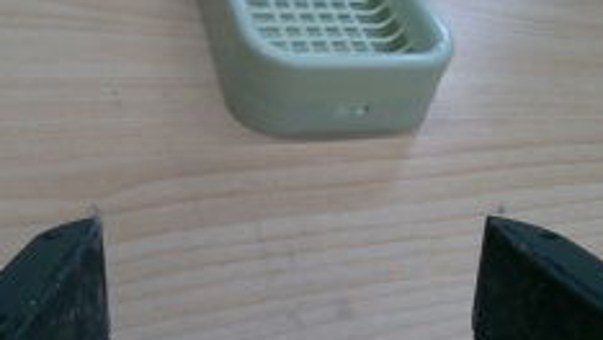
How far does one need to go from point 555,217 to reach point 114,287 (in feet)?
0.540

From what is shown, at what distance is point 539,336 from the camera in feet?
0.286

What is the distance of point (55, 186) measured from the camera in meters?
0.178

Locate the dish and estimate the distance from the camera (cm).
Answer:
[325, 19], 25.2 cm

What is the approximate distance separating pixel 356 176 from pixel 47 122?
11.5 cm

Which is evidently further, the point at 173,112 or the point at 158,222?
the point at 173,112

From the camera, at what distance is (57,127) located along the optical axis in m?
0.195

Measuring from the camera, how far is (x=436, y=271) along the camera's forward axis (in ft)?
0.630

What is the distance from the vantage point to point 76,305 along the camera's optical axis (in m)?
0.080

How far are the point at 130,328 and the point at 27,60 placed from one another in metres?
0.123

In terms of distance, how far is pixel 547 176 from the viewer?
0.238 metres

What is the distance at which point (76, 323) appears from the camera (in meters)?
0.079

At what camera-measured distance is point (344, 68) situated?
20.2 centimetres

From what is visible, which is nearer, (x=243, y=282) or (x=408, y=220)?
(x=243, y=282)

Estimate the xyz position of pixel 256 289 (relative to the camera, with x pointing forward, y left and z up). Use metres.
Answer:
(0.171, 0.014, -0.037)

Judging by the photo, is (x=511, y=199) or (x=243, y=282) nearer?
(x=243, y=282)

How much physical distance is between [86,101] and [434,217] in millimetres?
136

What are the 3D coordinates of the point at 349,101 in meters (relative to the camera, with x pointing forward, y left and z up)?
(0.214, -0.017, 0.025)
